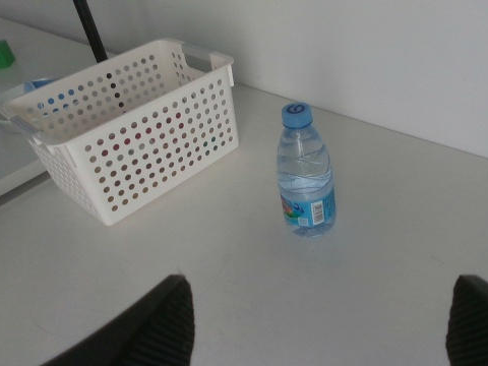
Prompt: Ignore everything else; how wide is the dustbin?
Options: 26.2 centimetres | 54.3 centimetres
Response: 26.2 centimetres

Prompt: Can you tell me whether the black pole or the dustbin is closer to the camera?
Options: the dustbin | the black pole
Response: the dustbin

